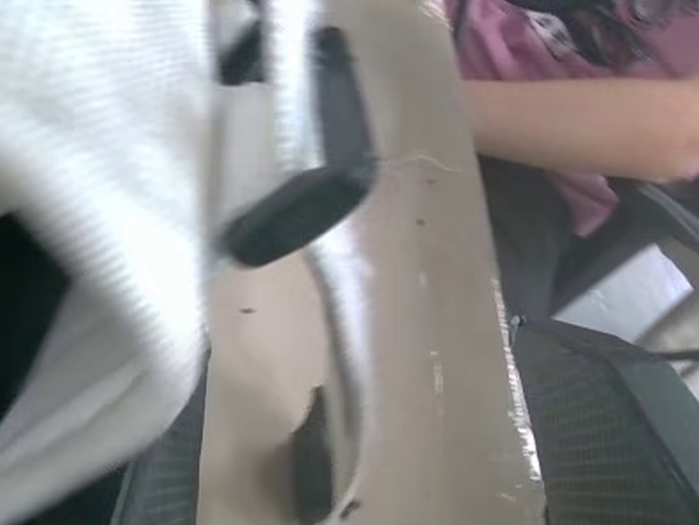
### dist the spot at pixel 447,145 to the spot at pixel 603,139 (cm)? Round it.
approx. 47 cm

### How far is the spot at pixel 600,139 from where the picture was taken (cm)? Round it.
approx. 68 cm

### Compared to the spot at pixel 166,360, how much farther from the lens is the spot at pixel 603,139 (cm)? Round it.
approx. 62 cm

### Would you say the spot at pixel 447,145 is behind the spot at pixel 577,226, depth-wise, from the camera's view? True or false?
false

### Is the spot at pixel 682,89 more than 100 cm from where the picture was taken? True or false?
false

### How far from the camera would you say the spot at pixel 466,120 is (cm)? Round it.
approx. 29 cm

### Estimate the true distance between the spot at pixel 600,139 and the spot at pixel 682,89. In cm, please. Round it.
approx. 9 cm

